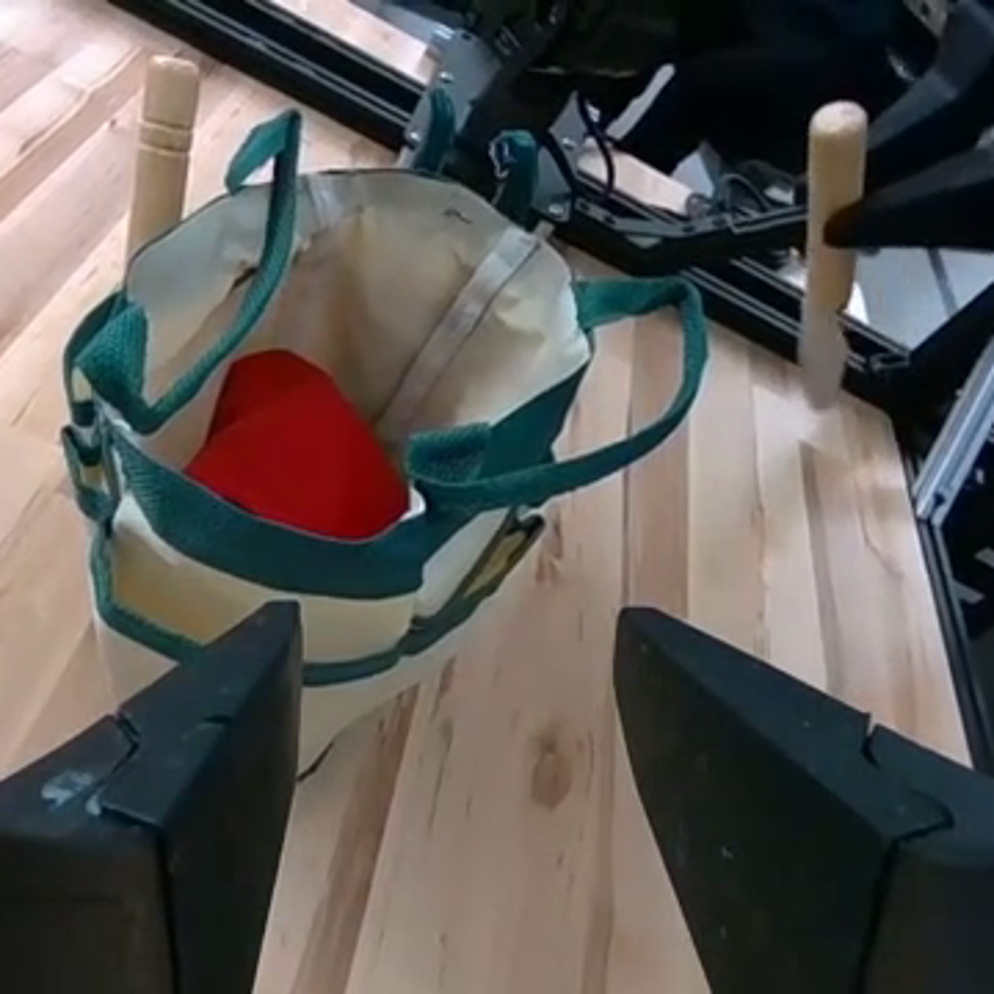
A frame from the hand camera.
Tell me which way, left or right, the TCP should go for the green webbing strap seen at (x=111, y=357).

Left.

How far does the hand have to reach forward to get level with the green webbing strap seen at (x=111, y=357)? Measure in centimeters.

Roughly 13.4 centimeters.

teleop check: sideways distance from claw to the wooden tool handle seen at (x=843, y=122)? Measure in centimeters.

14.2 centimeters right.

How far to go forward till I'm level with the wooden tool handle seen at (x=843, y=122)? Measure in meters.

Roughly 0.221 meters.

